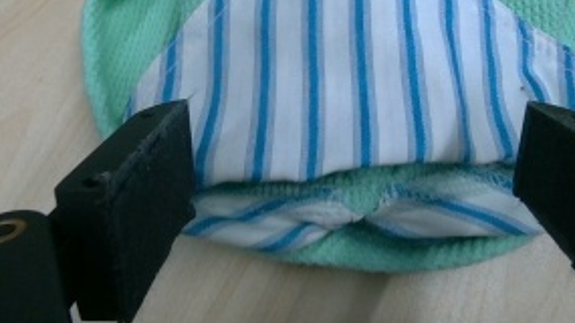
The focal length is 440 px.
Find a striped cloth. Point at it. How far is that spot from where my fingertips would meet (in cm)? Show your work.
Where the fingertips would meet: at (354, 128), depth ≈ 11.4 cm
Striped cloth: at (348, 63), depth ≈ 12.5 cm
Forward = object depth - fingertip depth = 12.5 - 11.4 = 1.1 cm
Right of the fingertips ≈ -0.1 cm
Down from the fingertips ≈ -1.8 cm
Distance = √(forward² + right² + down²) = √(1.1² + (-0.1)² + (-1.8)²) = 2.1 cm
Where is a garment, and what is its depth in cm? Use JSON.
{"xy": [396, 192], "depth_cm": 12.2}
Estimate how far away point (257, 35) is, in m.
0.128
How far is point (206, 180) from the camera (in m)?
0.114
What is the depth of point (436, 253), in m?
0.134
